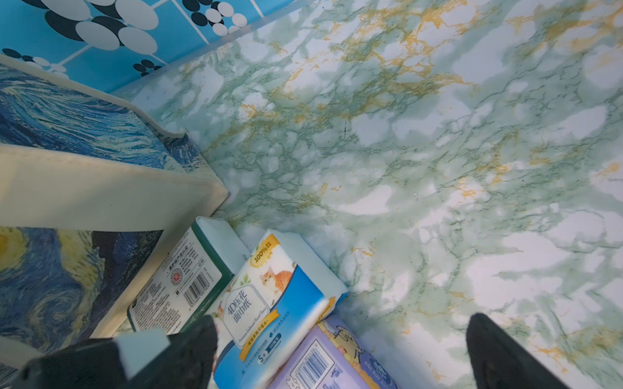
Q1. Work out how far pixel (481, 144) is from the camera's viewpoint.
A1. 10.1 in

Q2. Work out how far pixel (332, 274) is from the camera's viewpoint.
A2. 11.4 in

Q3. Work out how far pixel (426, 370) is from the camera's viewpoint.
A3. 9.6 in

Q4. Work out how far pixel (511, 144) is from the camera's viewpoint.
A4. 9.7 in

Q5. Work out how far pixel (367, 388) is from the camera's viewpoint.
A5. 8.4 in

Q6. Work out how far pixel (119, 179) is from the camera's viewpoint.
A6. 10.5 in

